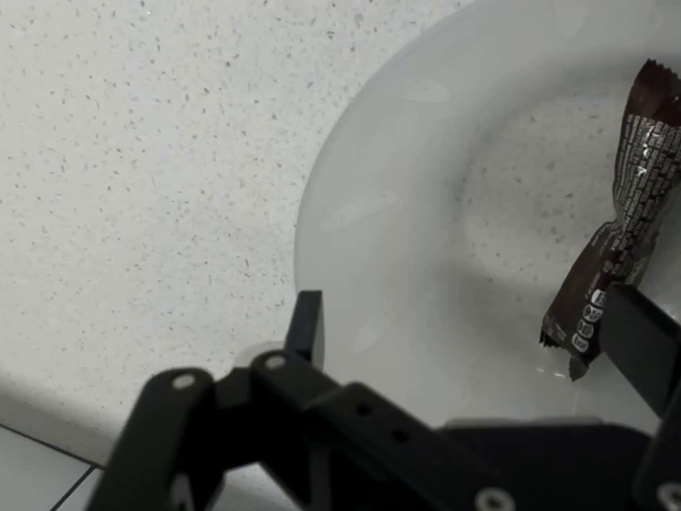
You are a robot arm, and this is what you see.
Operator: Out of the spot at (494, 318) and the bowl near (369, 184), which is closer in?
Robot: bowl near (369, 184)
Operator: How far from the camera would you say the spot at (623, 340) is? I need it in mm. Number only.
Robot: 144
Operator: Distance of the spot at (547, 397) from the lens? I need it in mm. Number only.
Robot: 276
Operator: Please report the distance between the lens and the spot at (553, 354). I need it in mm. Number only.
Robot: 266
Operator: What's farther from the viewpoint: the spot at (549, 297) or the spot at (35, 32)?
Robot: spot at (35, 32)
